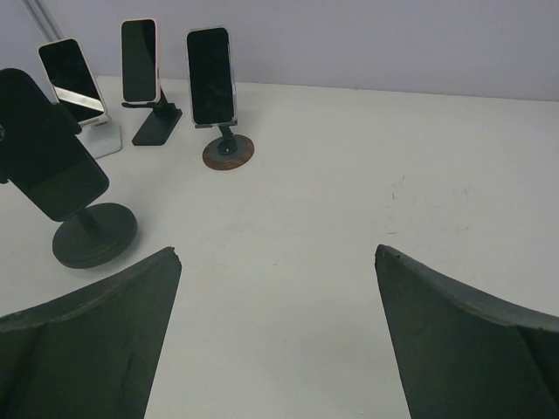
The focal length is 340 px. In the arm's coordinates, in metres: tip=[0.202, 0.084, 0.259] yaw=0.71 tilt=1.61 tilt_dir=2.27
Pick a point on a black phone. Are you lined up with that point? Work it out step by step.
Black phone: pixel (48, 144)
Going straight down, the gripper lands at: (312, 399)
Offset right in the picture ~ -0.244 m
Offset up in the picture ~ 0.195 m
Picture right, in the arm's axes = (cos(yaw), sin(yaw)) = (cos(0.71), sin(0.71)) = (0.758, 0.652)
Picture up, in the arm's axes = (-sin(yaw), cos(yaw)) = (-0.652, 0.758)
Move = offset right * picture right + offset up * picture up = -0.244 * (0.758, 0.652) + 0.195 * (-0.652, 0.758) = (-0.312, -0.011) m
Goal = tip + move = (0.202, 0.084) + (-0.312, -0.011) = (-0.110, 0.073) m
Distance to move = sqrt((-0.312)**2 + (-0.011)**2) = 0.312 m
Lined up (within 0.02 m)? 0.312 >= 0.02, so no
